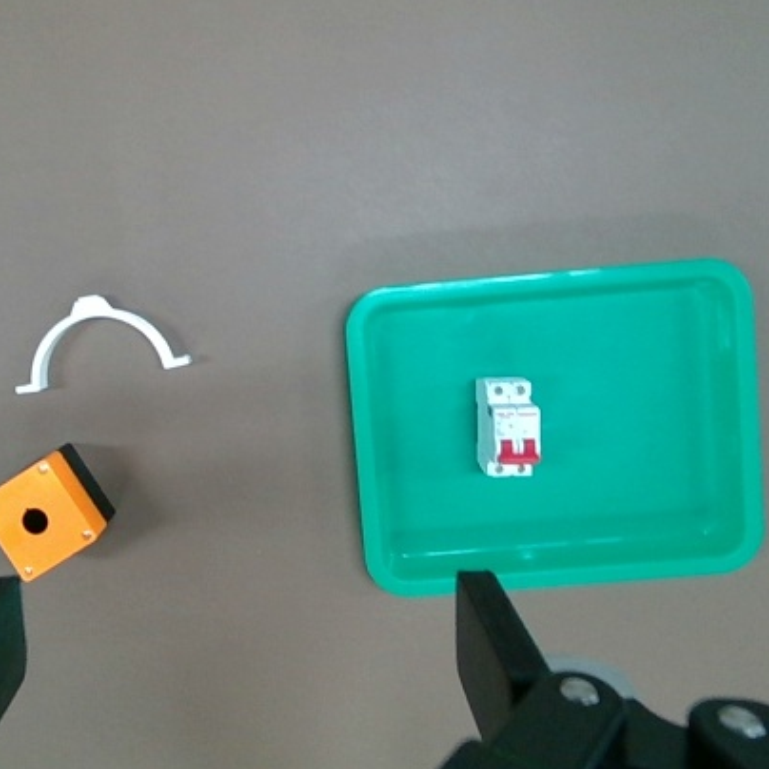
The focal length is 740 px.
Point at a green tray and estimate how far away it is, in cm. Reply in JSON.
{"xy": [549, 284], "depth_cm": 60.6}
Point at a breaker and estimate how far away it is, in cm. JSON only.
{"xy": [509, 427], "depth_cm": 57.3}
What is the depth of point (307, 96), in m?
0.624
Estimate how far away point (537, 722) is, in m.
0.098
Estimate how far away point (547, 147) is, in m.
0.619
